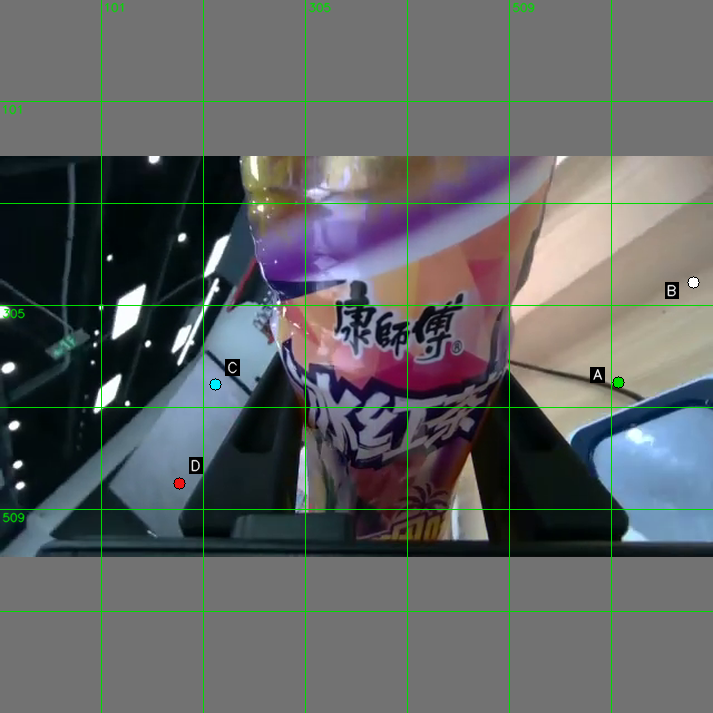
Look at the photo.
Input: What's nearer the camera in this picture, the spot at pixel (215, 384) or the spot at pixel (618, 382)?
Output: Should be the spot at pixel (618, 382).
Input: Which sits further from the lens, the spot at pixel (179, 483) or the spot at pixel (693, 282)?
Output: It's the spot at pixel (179, 483).
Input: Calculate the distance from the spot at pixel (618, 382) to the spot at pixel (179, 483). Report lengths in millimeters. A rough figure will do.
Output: Just about 921 millimeters.
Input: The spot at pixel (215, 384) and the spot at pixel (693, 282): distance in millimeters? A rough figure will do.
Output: Around 725 millimeters.
